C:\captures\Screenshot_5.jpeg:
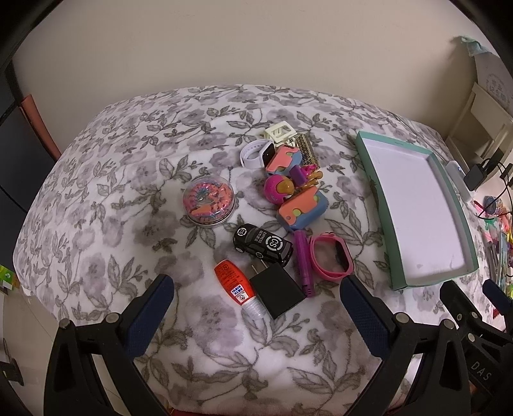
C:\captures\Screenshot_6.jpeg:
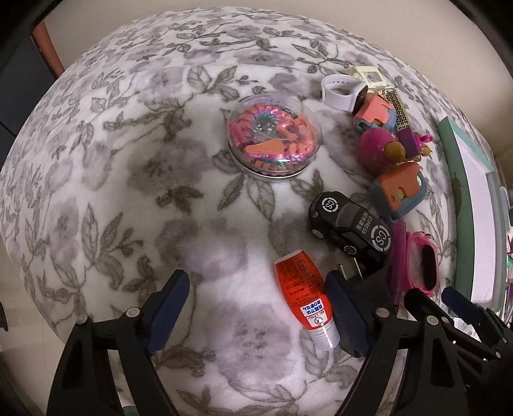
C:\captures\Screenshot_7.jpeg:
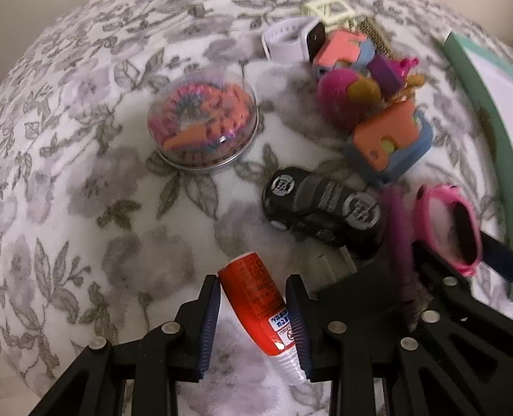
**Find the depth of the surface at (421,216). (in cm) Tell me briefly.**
The surface at (421,216) sits about 12.6 cm away.

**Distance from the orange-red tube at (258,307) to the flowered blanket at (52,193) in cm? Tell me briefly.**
Best guess: 19.7 cm.

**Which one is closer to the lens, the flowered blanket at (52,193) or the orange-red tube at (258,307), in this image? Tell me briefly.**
The orange-red tube is closer.

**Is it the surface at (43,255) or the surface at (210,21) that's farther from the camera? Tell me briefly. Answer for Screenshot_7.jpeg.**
The surface at (210,21) is farther.

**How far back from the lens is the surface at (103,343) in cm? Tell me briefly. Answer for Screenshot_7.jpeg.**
Looks like 5.9 cm.

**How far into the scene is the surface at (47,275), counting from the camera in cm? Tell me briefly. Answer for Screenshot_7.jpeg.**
I'd say 13.9 cm.

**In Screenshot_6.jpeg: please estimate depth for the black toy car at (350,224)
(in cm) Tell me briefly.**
I'd say 11.9 cm.

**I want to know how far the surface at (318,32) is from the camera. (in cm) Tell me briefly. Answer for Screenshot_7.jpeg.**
The depth is 15.8 cm.

